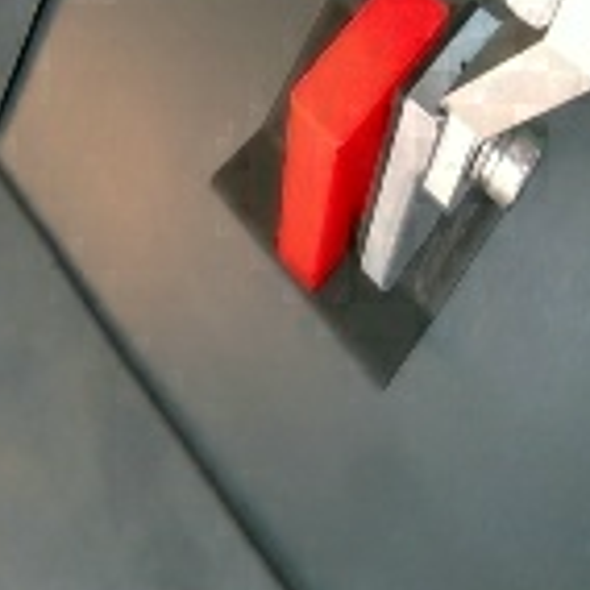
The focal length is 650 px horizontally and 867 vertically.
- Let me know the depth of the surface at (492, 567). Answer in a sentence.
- From the viewpoint of this photo, the surface at (492, 567) is 35.2 cm away.
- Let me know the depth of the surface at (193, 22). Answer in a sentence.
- From the viewpoint of this photo, the surface at (193, 22) is 37.6 cm away.
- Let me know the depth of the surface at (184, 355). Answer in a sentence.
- From the viewpoint of this photo, the surface at (184, 355) is 40.7 cm away.
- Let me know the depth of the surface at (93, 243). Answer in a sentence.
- From the viewpoint of this photo, the surface at (93, 243) is 42.4 cm away.
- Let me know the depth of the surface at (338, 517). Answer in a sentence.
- From the viewpoint of this photo, the surface at (338, 517) is 38.0 cm away.
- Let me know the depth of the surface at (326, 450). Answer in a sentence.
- From the viewpoint of this photo, the surface at (326, 450) is 37.8 cm away.
